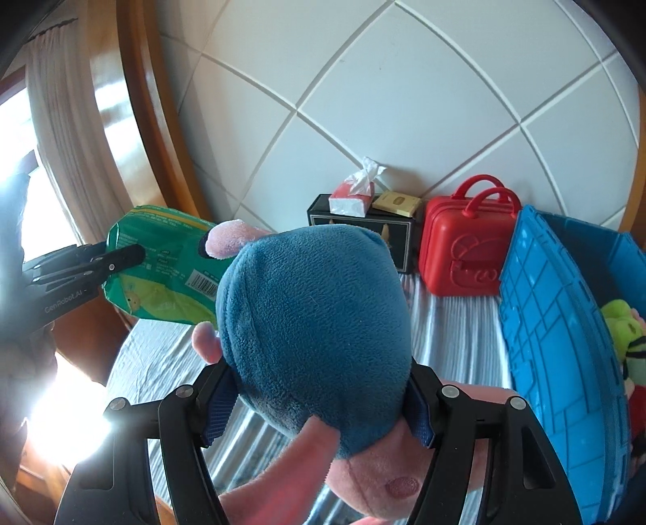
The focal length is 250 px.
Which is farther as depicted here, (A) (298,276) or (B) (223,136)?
(B) (223,136)

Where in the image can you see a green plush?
[621,323]

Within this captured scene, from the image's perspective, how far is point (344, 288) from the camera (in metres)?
0.088

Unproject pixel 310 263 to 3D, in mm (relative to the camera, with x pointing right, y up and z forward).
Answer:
(-3, 5, 91)

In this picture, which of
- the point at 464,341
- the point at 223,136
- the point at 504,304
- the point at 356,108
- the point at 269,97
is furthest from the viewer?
the point at 223,136

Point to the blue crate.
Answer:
(552, 355)

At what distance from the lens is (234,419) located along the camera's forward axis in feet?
1.423

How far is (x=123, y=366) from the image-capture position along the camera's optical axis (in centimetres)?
54.7

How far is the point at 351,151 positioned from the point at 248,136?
337 mm

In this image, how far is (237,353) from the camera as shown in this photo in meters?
0.086

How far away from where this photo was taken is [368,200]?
1.849ft

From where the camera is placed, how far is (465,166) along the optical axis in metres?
0.518

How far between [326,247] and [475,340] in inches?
21.66

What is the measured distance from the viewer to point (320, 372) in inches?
3.15

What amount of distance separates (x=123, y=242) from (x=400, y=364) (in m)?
0.231

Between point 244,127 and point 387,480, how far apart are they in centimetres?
84.9

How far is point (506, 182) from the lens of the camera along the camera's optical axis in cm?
48.7

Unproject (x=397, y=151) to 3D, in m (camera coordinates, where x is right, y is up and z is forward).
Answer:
(0.207, 0.325, 0.570)

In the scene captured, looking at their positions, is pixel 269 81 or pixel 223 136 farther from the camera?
pixel 223 136
